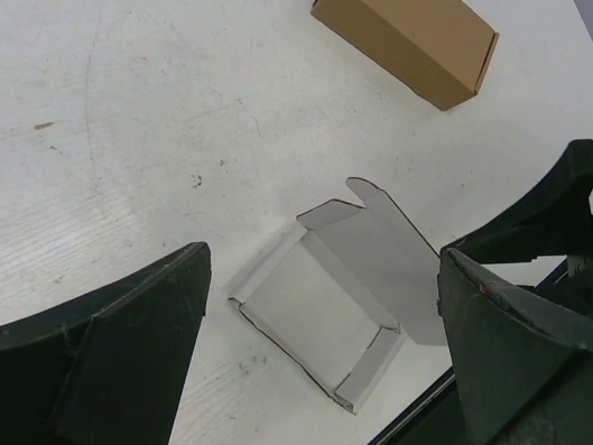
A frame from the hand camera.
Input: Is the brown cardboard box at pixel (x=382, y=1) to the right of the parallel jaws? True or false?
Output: True.
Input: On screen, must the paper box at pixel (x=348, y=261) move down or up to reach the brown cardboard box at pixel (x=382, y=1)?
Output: Up.
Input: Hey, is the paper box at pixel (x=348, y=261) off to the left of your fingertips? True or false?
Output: False.
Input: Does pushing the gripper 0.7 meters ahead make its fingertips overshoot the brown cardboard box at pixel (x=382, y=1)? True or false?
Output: True.
